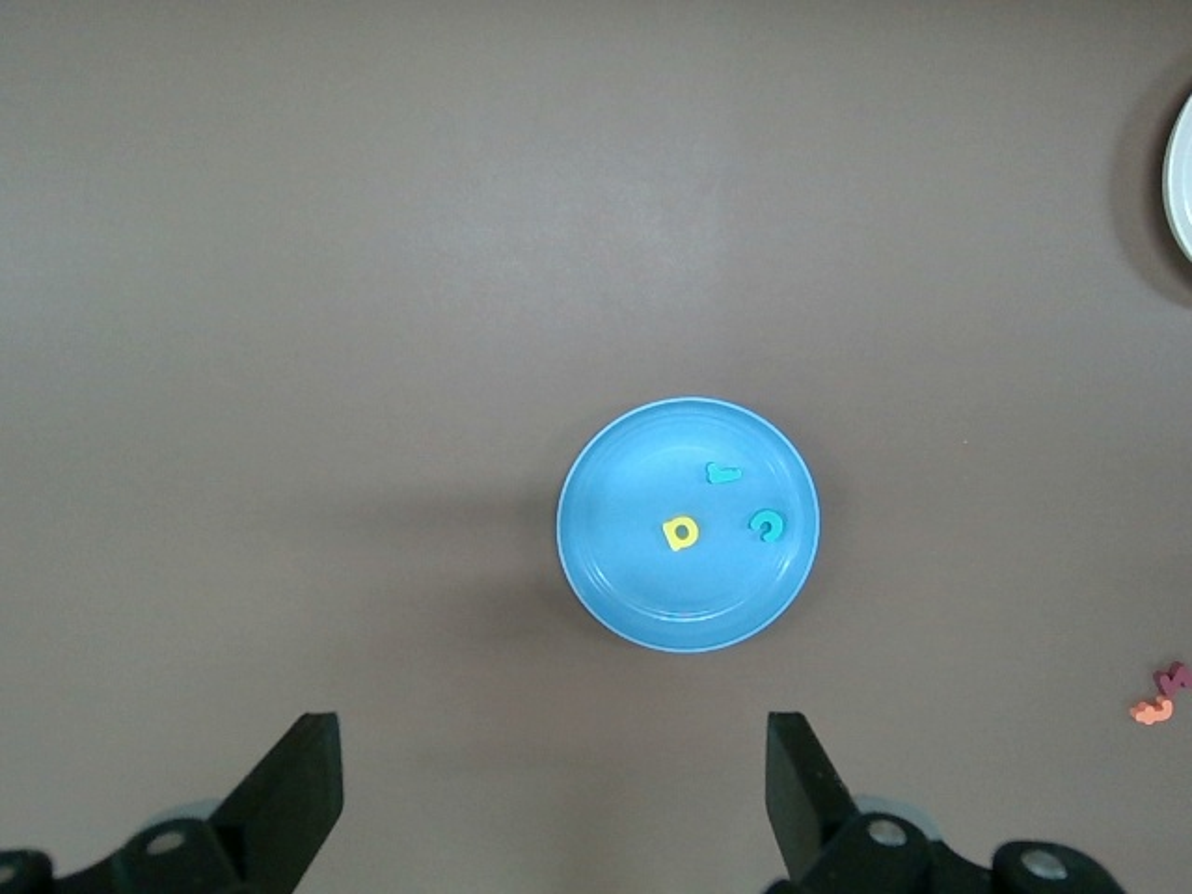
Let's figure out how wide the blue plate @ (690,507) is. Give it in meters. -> About 0.198 m
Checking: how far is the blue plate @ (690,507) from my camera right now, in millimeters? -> About 562 mm
